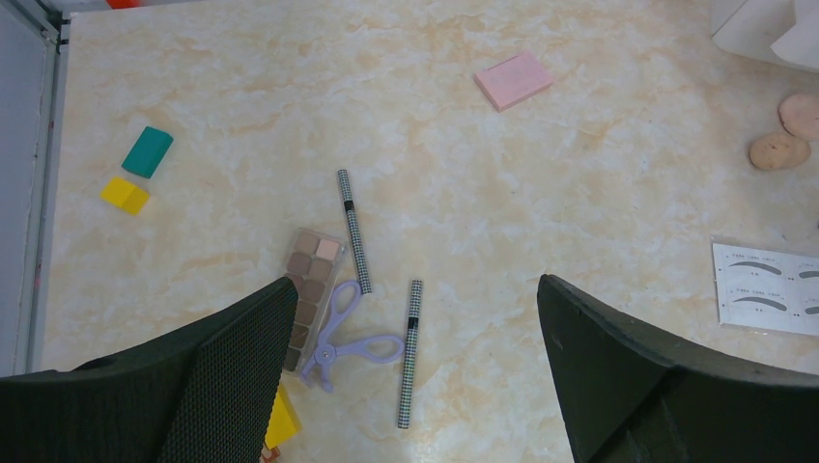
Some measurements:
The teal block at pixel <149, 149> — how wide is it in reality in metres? roughly 0.030m
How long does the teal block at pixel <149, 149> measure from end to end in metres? roughly 0.051m
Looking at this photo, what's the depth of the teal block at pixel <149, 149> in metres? roughly 0.416m
